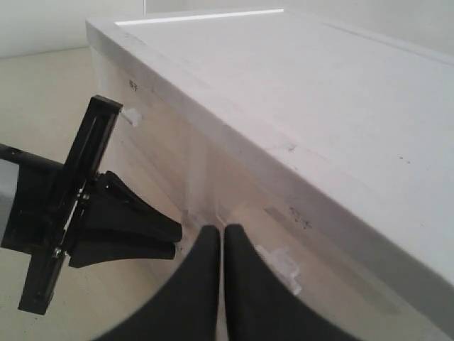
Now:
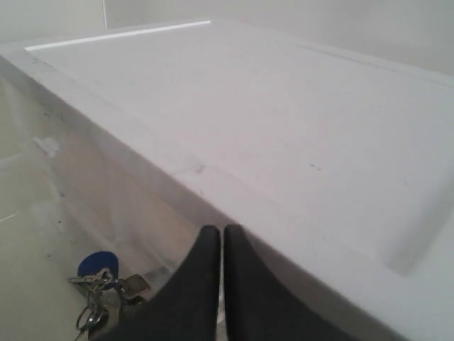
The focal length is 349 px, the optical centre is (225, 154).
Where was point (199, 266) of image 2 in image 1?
on the gripper
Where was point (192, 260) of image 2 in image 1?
on the gripper
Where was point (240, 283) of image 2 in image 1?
on the gripper
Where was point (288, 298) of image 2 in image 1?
on the gripper
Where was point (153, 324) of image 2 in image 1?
on the gripper
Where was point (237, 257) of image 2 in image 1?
on the gripper
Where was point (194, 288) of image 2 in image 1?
on the gripper
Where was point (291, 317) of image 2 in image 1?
on the gripper
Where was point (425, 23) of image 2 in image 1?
out of view
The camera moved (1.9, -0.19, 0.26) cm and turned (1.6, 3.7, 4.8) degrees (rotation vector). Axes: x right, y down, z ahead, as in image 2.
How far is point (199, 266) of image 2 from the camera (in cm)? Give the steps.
In image 1: it moves with the camera, so can't triangulate
Depth ≈ 8.7 cm
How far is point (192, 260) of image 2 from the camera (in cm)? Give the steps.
In image 1: it moves with the camera, so can't triangulate
Depth ≈ 9.0 cm
